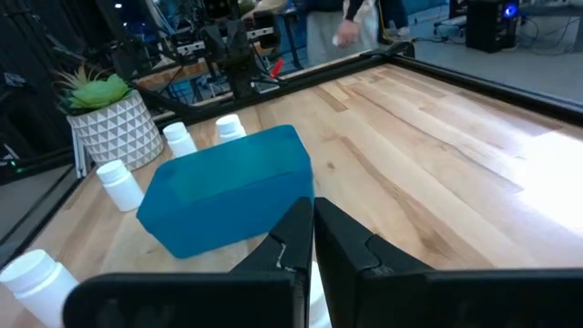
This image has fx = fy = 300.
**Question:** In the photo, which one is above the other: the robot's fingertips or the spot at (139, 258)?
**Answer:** The robot's fingertips.

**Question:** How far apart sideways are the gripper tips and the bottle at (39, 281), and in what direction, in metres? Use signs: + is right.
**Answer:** -0.235

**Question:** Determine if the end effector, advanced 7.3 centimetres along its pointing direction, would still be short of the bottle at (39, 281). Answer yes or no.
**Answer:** Yes.

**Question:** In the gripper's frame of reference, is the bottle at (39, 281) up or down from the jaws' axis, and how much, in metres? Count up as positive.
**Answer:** -0.136

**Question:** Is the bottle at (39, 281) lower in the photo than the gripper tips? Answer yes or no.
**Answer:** Yes.

